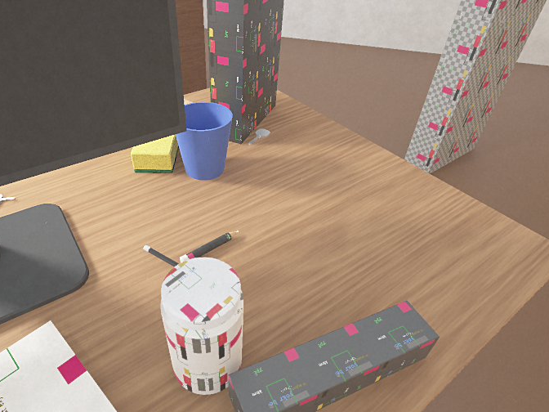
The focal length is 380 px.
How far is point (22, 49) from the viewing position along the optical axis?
32.1 cm

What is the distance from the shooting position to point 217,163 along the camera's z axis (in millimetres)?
570

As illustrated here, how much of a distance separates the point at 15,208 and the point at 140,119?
0.24m

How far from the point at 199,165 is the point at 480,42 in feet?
4.61

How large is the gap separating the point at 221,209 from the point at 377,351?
0.28m

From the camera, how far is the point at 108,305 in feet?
1.32

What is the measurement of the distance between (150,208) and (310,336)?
281mm

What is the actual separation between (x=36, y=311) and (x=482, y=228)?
0.57m

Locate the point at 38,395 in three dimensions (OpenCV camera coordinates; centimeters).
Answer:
(-20.6, 16.5, 31.4)

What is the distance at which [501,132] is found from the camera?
7.504 feet

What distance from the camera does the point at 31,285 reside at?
1.315 feet

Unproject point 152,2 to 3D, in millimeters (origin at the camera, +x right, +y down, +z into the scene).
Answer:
(-123, -203, 369)

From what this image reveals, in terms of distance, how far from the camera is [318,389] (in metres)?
0.32

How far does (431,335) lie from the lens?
0.36 m

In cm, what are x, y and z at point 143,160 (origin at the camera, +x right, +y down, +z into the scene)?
(-20.4, -7.0, 57.1)

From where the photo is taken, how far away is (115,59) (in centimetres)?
37.6

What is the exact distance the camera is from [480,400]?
109.2cm
